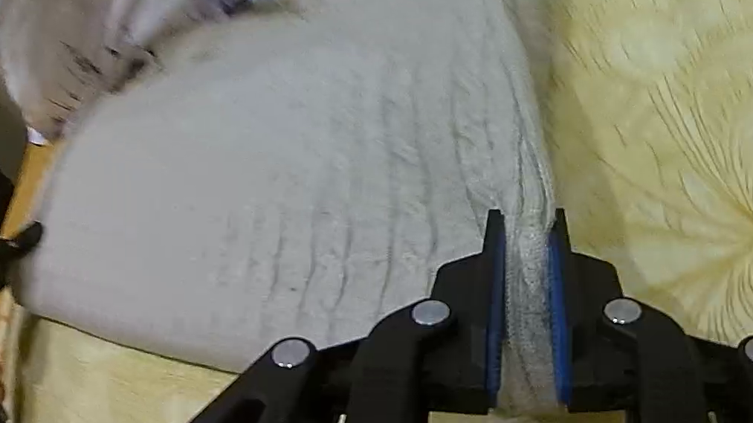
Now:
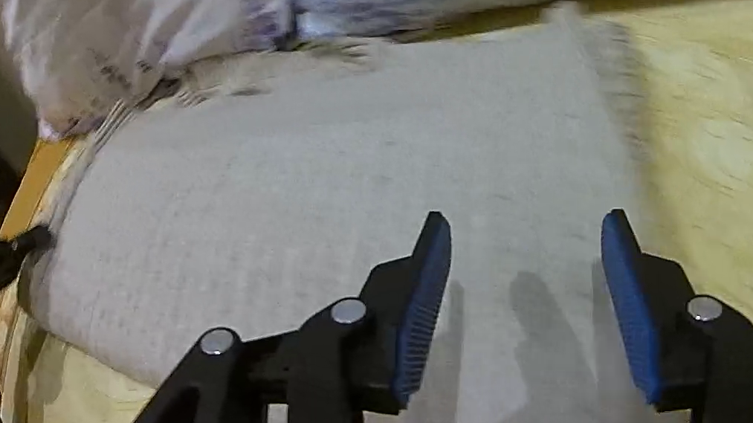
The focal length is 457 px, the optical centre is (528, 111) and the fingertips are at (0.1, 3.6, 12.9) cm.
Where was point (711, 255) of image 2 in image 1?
[629, 155]
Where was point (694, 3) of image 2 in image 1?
out of view
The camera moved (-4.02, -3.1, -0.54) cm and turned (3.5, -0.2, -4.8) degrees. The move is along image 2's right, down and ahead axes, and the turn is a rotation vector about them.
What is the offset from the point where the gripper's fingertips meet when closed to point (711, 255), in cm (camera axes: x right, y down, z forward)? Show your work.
Match in image 1: (629, 155)
Lens distortion: too large to triangulate
Estimated depth ≈ 17.2 cm
Right of the camera ≈ 7.6 cm
Down from the camera ≈ 6.0 cm
Offset = (right, down, depth) − fingertips = (7.6, 6.0, 17.2) − (0.1, 3.6, 12.9) = (7.5, 2.4, 4.3) cm
Between the fingers? no
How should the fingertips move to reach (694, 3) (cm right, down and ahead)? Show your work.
Match in image 1: out of view, so can't triangulate
Estimated depth ≈ 28.2 cm
Right of the camera ≈ 11.0 cm
Down from the camera ≈ -7.1 cm
Offset = (right, down, depth) − fingertips = (11.0, -7.1, 28.2) − (0.1, 3.6, 12.9) = (10.9, -10.7, 15.3) cm
Between the fingers? no
